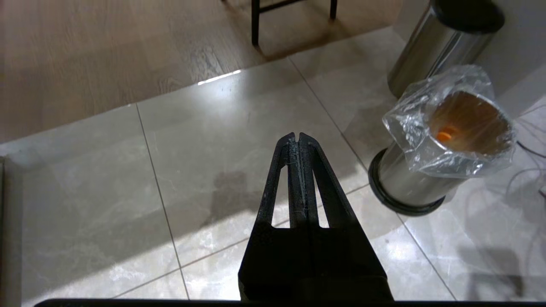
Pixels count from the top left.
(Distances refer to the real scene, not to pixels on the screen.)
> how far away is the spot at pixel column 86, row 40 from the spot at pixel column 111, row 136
57.6 centimeters
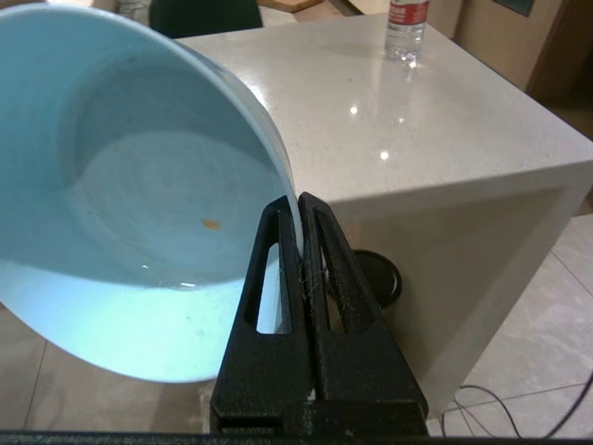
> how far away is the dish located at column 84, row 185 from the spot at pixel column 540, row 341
143.3 centimeters
